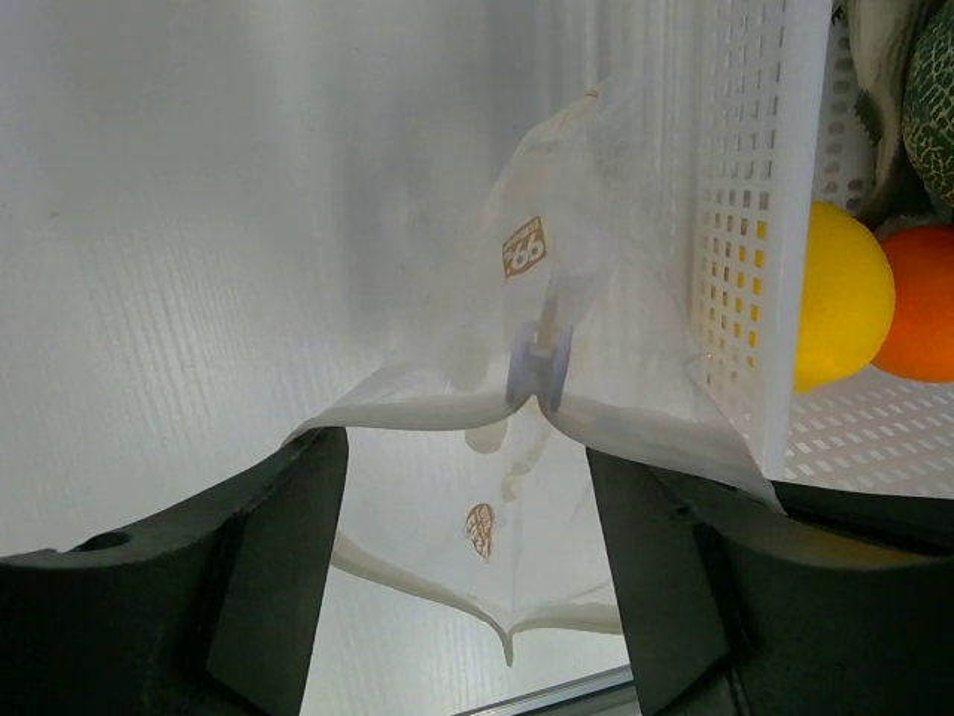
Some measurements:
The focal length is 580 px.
**Question:** Does a rightward nudge carry the lemon toward the centre or away from the centre of the image?
**Answer:** away from the centre

**Question:** Which side of the image is free of the orange at pixel (x=918, y=346), right or left?
**Answer:** left

**Question:** If this photo were printed on thin paper and viewed from the printed side, on which side would the lemon be: left or right?
**Answer:** right

**Question:** Facing the same way as the lens, would the orange at pixel (x=918, y=346) be off to your left or right?
**Answer:** right

